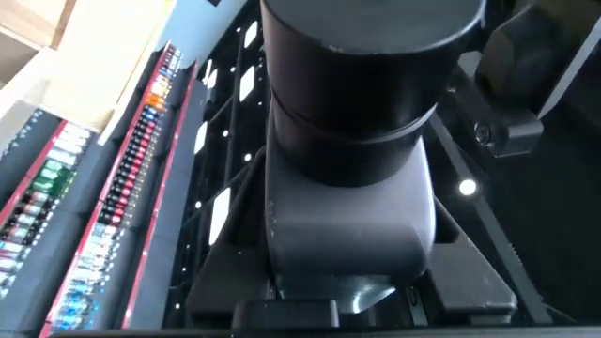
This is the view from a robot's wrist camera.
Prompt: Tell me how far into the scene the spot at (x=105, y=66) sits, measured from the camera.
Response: 90.4 centimetres

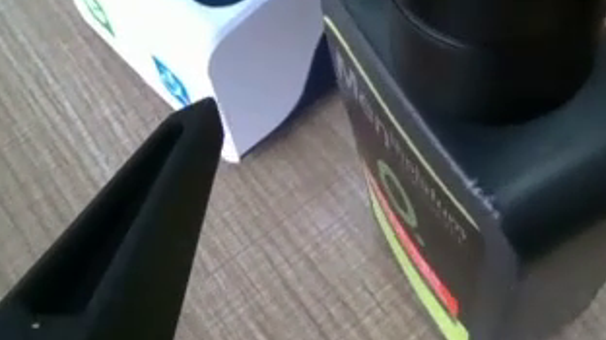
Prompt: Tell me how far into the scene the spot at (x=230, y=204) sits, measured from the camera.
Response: 21.3 centimetres

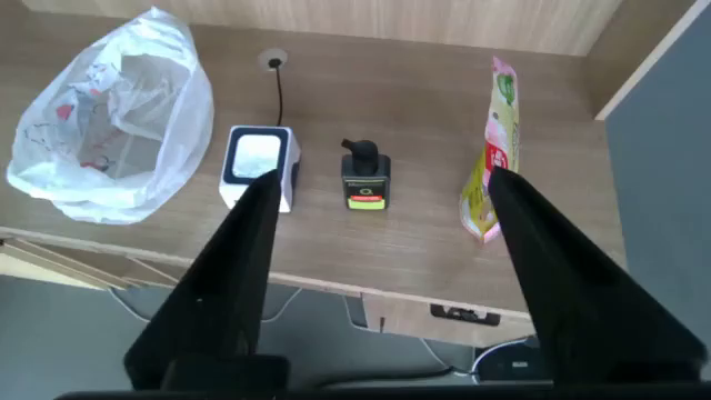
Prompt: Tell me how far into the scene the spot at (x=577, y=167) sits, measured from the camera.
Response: 59.1 centimetres

